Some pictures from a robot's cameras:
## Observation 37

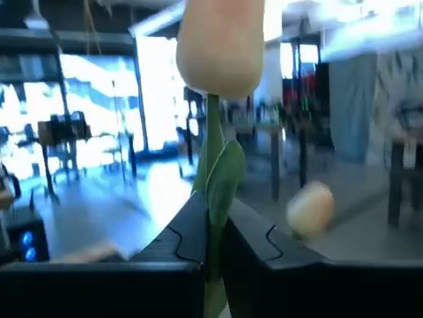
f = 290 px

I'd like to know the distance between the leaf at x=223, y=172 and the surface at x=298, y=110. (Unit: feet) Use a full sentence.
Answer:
The distance from the leaf at x=223, y=172 to the surface at x=298, y=110 is 12.2 feet.
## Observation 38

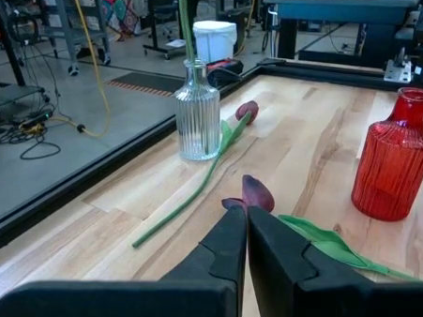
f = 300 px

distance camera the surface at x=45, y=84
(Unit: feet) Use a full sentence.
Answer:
The estimated depth of the surface at x=45, y=84 from the camera is 11.8 feet.
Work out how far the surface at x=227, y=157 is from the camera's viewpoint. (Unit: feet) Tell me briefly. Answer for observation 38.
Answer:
The surface at x=227, y=157 sits 1.4 feet from the camera.
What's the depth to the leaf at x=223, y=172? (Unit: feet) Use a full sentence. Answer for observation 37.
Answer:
Along the camera's viewing axis, the leaf at x=223, y=172 is 0.3 feet out.
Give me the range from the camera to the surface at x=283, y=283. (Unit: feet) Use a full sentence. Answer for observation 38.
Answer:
The range from the camera to the surface at x=283, y=283 is 0.2 feet.
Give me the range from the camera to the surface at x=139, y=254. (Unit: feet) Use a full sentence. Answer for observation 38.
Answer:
The camera's distance to the surface at x=139, y=254 comes out to 0.9 feet.
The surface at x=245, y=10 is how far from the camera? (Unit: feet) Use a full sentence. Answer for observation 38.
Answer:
The surface at x=245, y=10 has a depth from the camera of 15.7 feet.
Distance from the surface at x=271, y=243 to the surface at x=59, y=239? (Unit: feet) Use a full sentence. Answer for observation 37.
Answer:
As the crow flies, the surface at x=59, y=239 to the surface at x=271, y=243 is 10.2 feet.
